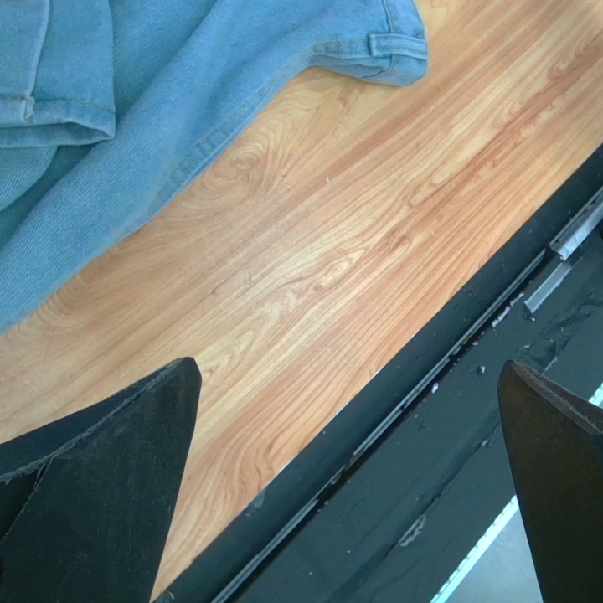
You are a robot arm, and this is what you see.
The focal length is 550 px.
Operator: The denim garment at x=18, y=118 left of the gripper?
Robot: Yes
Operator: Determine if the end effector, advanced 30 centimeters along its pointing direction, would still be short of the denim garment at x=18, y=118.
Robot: No
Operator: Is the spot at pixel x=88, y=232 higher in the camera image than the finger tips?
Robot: Yes
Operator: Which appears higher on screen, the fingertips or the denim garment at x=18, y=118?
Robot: The denim garment at x=18, y=118
